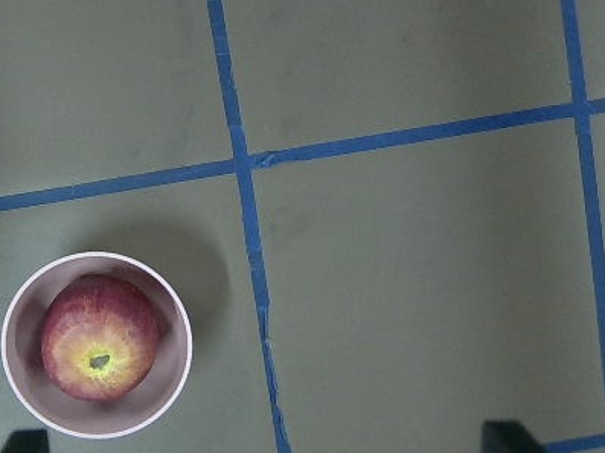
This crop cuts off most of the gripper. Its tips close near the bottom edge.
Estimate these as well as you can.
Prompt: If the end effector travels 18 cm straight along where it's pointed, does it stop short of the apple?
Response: yes

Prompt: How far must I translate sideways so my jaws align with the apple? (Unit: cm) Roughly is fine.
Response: 8 cm left

